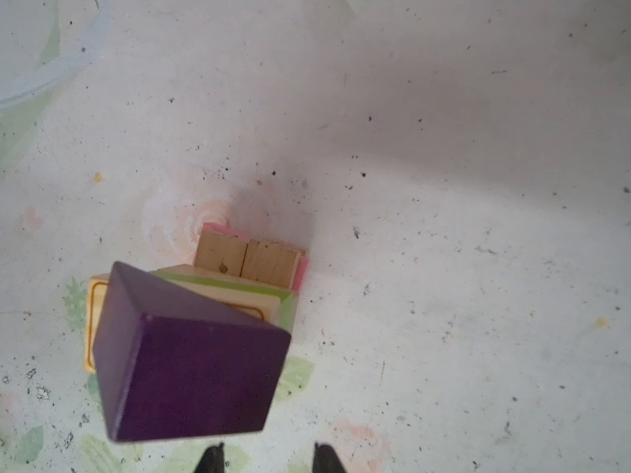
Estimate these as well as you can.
**Question:** Give me the direct distance from the spot at pixel (184, 331) to the purple pointed top block located at (190, 363).
**Answer:** 0.3 inches

**Question:** What depth would a depth sensor at the camera report for the purple pointed top block located at (190, 363)?
1) 3.3 inches
2) 6.0 inches
**Answer:** 1

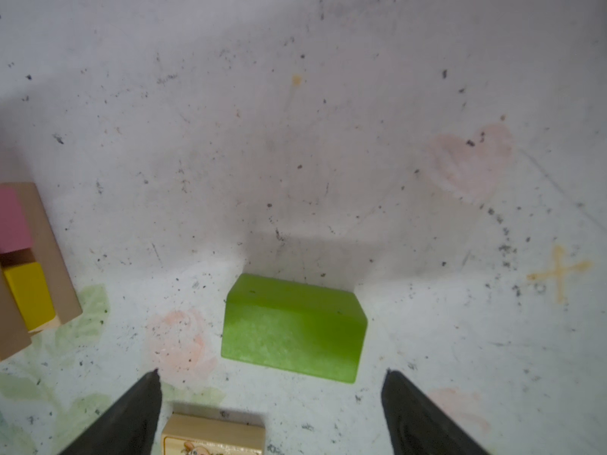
**Question:** Give me the direct distance from the lime-green block located at (294, 327) to the spot at pixel (209, 366).
1) 1.5 inches
2) 2.9 inches
**Answer:** 2

**Question:** What depth would a depth sensor at the camera report for the spot at pixel (196, 150)?
1) 10.0 inches
2) 20.4 inches
3) 2.4 inches
4) 4.9 inches
**Answer:** 4

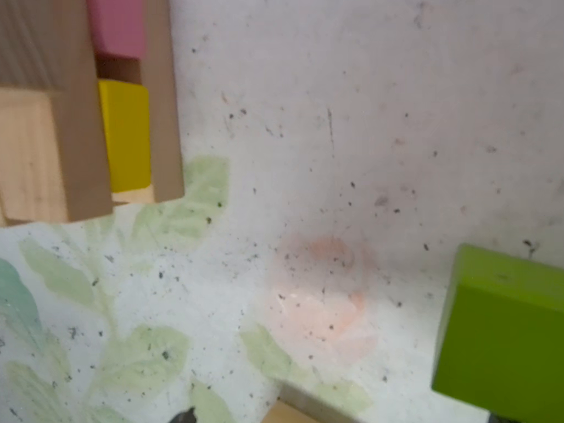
**Question:** Give me the direct distance from the spot at pixel (200, 73) to the spot at pixel (420, 263).
1) 7.7 inches
2) 3.7 inches
3) 1.8 inches
4) 16.1 inches
**Answer:** 2

**Question:** What depth would a depth sensor at the camera report for the spot at pixel (353, 382)?
1) 9.6 inches
2) 5.0 inches
**Answer:** 2

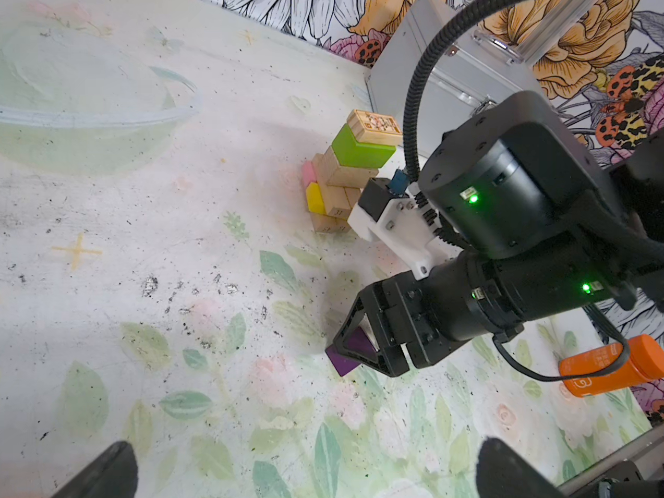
**Question:** Give me the direct distance from the dark purple pointed block located at (343, 360) to the spot at pixel (203, 4).
1) 13.0 inches
2) 21.0 inches
**Answer:** 2

**Question:** What depth would a depth sensor at the camera report for the spot at pixel (46, 300)?
1) 9.4 inches
2) 2.5 inches
3) 4.9 inches
**Answer:** 1

